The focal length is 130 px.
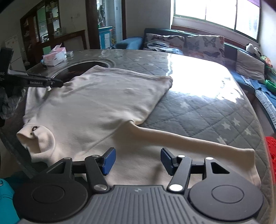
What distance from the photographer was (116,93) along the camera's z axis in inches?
11.43

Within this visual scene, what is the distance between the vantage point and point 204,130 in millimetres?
213

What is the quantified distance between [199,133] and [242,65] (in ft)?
6.942

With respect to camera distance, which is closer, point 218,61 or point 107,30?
point 218,61

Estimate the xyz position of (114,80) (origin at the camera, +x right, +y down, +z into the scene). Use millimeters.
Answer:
(-64, -107, 338)

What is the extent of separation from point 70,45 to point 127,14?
1.415m

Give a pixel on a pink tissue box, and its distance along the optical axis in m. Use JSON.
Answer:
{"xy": [54, 57], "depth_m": 0.514}

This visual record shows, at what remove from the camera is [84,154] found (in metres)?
0.167

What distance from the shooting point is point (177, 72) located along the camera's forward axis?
1.304 ft

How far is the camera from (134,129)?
0.193 metres

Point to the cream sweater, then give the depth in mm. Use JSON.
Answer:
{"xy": [96, 105], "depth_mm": 260}

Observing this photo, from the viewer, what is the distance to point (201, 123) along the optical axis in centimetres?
22.6

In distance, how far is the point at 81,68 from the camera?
45.2 cm

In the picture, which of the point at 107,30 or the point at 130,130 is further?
the point at 107,30

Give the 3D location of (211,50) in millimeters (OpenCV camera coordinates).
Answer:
(1091, -1019, 1474)

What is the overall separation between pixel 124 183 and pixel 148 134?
0.079 m

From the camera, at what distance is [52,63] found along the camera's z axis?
0.525 m

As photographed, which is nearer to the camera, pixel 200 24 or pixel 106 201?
pixel 106 201

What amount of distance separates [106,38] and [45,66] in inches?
124.60
